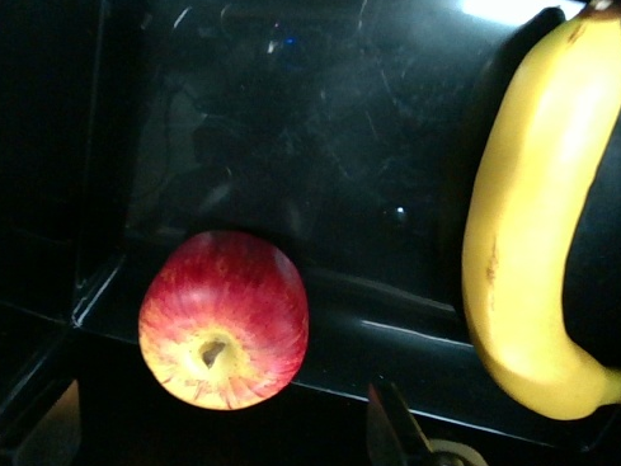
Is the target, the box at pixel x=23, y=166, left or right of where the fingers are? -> Pretty sure it's left.
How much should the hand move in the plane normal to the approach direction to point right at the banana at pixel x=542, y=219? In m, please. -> To line the gripper up with the banana at pixel x=542, y=219 in its own frame, it should move 0.120m to the right and 0.061m up.
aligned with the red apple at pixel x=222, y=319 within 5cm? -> Yes.
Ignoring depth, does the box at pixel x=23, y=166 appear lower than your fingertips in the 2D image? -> No.
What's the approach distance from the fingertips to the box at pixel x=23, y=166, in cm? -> Around 2.5cm to go.
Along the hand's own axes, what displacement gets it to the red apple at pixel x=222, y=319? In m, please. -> The gripper should go 0.002m to the left, 0.023m up and 0.026m forward.
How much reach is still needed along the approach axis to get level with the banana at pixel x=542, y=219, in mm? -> 27mm from the fingertips.
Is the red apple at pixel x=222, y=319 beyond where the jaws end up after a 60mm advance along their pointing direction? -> No.
